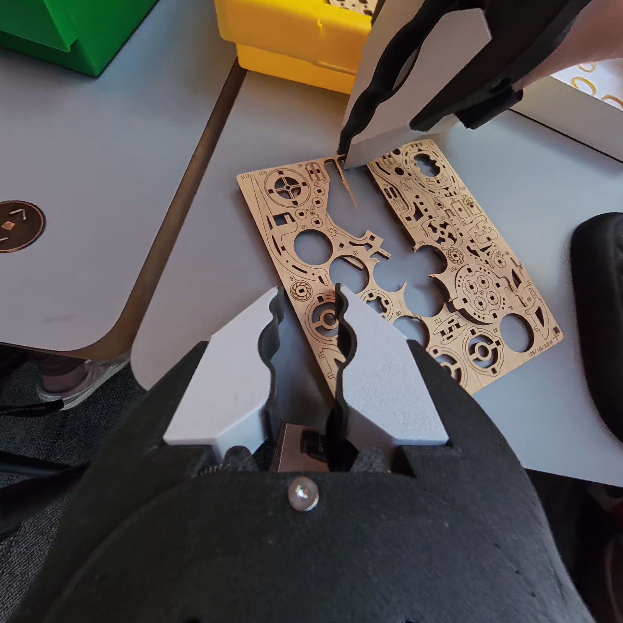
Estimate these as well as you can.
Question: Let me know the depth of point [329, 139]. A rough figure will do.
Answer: Close to 20 cm.

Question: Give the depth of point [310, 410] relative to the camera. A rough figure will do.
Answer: I'd say 14 cm.

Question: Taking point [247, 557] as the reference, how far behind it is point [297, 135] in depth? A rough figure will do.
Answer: Point [297, 135] is 15 cm farther back.

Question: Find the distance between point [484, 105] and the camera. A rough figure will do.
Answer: Roughly 13 cm from the viewpoint.

